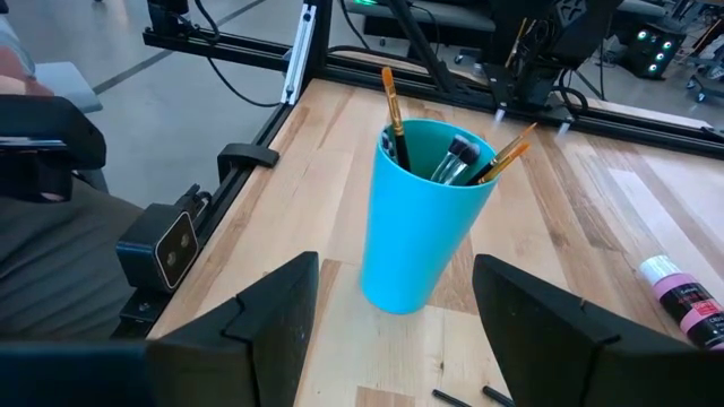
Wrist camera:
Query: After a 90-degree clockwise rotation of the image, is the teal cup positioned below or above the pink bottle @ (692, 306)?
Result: Above.
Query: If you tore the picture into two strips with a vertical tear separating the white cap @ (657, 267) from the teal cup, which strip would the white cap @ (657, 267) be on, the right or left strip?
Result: Right.
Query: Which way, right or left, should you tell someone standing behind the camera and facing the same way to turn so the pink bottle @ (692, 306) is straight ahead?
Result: Right.
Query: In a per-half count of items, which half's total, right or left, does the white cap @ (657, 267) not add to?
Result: Left.
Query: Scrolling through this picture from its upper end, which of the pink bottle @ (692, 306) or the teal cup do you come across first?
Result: The teal cup.
